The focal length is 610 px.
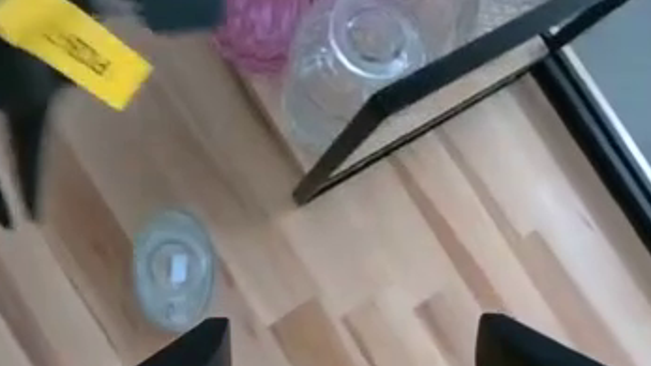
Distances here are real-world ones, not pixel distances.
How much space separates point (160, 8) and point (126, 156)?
207 millimetres

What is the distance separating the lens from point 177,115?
40.9cm

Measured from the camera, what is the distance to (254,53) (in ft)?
1.16

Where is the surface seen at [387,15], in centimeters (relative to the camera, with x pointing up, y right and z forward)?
(7.9, 2.9, 30.2)

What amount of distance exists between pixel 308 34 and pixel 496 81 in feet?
0.56

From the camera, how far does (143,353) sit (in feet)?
1.20

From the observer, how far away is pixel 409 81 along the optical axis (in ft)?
0.82

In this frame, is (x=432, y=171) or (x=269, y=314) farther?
(x=432, y=171)

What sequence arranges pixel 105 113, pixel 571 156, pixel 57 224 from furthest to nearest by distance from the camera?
1. pixel 571 156
2. pixel 105 113
3. pixel 57 224

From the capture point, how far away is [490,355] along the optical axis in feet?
0.32

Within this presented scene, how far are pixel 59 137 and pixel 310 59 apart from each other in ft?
0.62

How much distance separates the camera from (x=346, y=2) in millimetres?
298

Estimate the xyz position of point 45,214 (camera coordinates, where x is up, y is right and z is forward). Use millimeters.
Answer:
(-20, -176, 373)

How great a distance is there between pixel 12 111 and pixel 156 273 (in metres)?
0.19

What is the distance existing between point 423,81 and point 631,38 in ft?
5.24

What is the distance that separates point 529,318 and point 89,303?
0.30m

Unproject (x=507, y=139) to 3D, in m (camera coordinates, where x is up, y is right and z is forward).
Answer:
(0.031, 0.135, 0.463)

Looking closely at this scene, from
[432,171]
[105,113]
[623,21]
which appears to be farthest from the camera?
[623,21]

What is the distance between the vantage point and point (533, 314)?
17.08 inches

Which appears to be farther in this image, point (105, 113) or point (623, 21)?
point (623, 21)

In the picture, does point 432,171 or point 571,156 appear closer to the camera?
point 432,171

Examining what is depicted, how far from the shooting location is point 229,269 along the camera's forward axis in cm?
39.2

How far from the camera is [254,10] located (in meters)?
0.33
